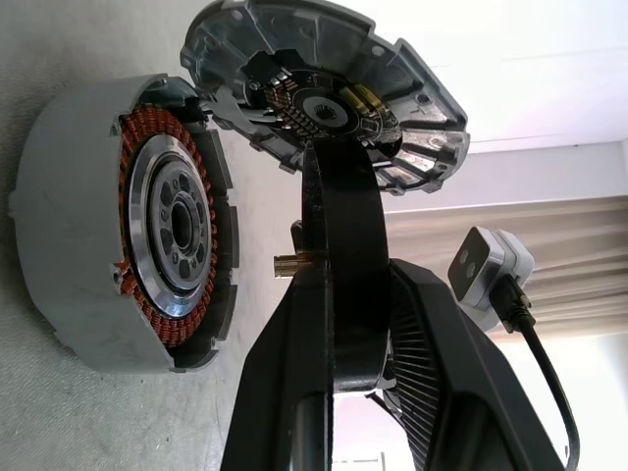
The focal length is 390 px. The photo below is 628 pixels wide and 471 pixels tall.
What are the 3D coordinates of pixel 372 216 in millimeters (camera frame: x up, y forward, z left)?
(6, 95, -14)

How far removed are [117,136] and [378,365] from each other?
0.08 metres

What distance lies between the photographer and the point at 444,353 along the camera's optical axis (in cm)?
6.2

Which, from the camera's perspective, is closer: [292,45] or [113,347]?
[292,45]

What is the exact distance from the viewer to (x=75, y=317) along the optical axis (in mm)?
93

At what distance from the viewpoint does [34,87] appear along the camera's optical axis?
0.328 ft

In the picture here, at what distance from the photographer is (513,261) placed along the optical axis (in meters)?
0.20

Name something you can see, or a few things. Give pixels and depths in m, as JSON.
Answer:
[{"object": "motor housing", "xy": [128, 222], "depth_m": 0.100}]

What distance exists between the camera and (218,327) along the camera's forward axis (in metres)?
0.15

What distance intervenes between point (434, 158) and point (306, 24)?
0.162 ft

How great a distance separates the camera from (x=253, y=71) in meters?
0.09

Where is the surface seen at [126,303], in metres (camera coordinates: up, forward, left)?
(-0.015, 0.090, 0.044)

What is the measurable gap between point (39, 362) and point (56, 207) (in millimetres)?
39

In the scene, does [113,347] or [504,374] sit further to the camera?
[113,347]

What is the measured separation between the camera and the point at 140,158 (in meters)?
0.10

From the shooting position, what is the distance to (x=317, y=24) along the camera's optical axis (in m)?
0.07

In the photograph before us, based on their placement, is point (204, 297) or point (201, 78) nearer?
point (201, 78)

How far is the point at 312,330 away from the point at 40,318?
0.244 feet
